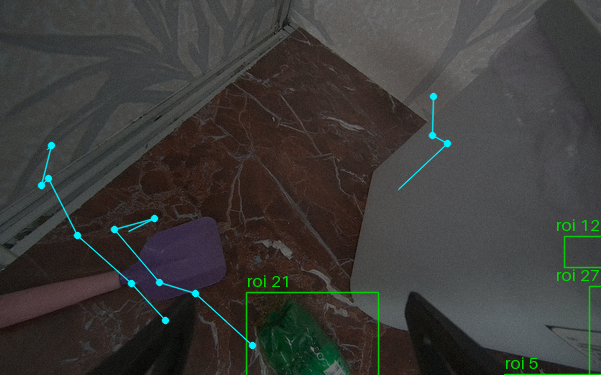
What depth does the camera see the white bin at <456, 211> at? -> Approx. 0.184 m.
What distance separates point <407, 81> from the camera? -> Approx. 0.535 m.
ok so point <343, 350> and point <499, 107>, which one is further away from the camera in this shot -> Point <343, 350>.
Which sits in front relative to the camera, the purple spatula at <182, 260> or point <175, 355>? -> Point <175, 355>.
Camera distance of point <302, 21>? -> Approx. 0.549 m.
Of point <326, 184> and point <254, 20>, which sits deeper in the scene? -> Point <254, 20>.
